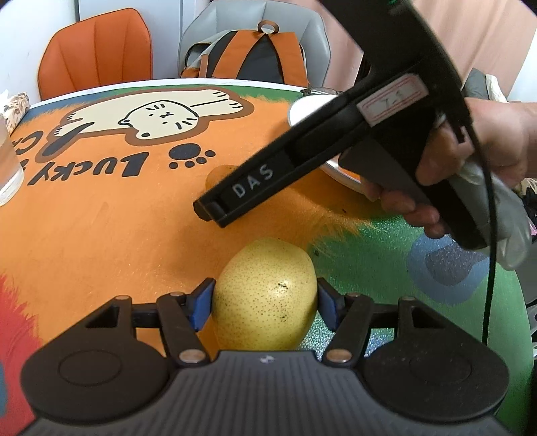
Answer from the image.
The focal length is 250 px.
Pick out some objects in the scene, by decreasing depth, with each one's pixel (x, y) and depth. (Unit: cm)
- gray chair: [220, 15], 58.1 cm
- orange and black backpack: [264, 53], 57.1 cm
- white bowl: [304, 107], 29.2 cm

